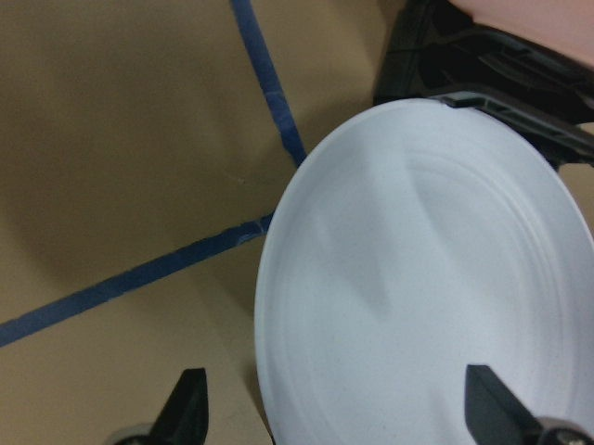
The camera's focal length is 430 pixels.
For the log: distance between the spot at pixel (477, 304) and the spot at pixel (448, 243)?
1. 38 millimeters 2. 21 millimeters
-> 1.
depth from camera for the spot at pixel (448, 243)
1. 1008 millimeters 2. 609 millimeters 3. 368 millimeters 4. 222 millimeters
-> 4.
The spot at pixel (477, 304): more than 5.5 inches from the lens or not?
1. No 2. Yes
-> 2.
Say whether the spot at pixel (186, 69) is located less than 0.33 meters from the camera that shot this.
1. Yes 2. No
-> 1.
